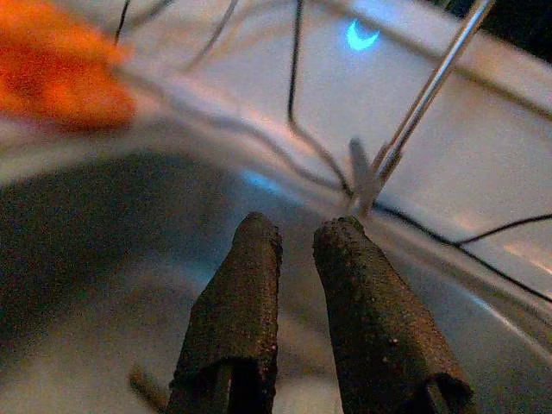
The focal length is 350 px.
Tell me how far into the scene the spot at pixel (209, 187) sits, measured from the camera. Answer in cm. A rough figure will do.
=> 40 cm
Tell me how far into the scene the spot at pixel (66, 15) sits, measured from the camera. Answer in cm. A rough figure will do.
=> 39 cm
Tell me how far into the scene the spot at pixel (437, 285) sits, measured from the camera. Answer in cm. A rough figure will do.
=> 39 cm
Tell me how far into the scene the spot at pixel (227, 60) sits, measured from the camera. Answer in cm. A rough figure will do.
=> 46 cm
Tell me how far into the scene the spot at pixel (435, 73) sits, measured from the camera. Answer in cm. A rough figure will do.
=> 36 cm
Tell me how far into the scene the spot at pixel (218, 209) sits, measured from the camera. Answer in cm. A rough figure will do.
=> 41 cm
